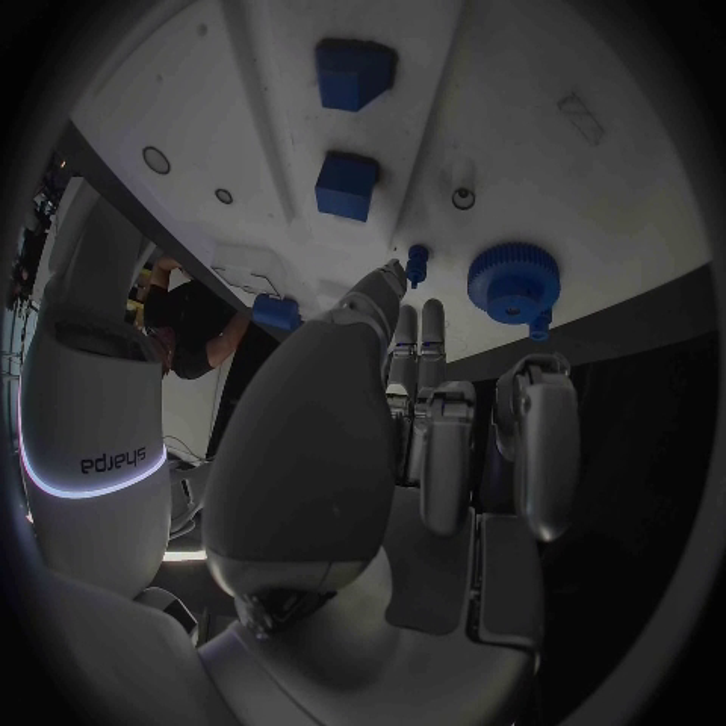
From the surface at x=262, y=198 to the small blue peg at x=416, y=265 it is 4 inches.
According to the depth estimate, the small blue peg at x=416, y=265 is 4 inches from the camera.
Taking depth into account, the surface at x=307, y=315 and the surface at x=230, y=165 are 9 inches apart.
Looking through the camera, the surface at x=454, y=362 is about 12 inches away.
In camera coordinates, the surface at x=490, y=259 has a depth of 4 inches.
